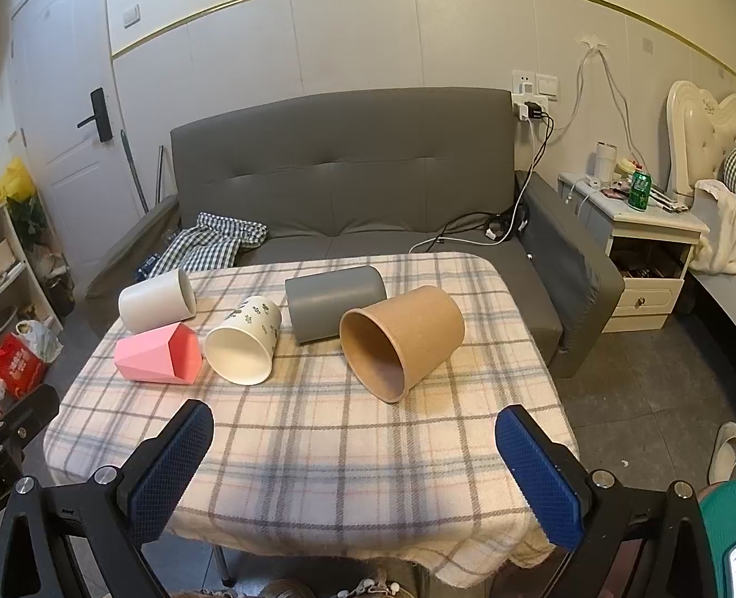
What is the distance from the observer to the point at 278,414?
0.979 feet

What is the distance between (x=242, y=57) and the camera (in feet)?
2.90

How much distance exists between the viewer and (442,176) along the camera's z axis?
968 millimetres

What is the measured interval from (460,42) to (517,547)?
1.21 meters

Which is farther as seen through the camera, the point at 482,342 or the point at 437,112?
the point at 437,112

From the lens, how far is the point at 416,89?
2.855ft

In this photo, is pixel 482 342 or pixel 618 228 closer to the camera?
pixel 482 342

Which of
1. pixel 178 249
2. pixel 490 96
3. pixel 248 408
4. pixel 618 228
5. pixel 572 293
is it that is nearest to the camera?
pixel 248 408

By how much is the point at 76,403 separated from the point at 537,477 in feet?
1.60

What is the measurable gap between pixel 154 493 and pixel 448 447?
0.24 metres

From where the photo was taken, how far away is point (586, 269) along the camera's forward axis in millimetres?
599

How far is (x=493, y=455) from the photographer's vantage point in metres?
0.25

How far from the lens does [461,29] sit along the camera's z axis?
2.611 ft

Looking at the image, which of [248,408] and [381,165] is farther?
[381,165]

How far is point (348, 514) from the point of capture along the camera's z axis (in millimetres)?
217

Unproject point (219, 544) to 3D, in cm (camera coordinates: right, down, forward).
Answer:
(-13.5, 22.5, 22.8)

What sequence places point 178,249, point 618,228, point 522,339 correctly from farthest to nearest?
point 178,249 > point 618,228 > point 522,339

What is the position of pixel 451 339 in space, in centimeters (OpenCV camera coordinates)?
(7.6, 3.7, 30.2)

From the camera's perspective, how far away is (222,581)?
49.7 centimetres

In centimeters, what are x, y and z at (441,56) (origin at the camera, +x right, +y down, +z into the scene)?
(23.9, -77.3, 86.1)

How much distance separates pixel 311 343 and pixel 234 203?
2.864 ft

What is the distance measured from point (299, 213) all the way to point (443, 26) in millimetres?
795

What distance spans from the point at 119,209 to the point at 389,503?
5.529 ft
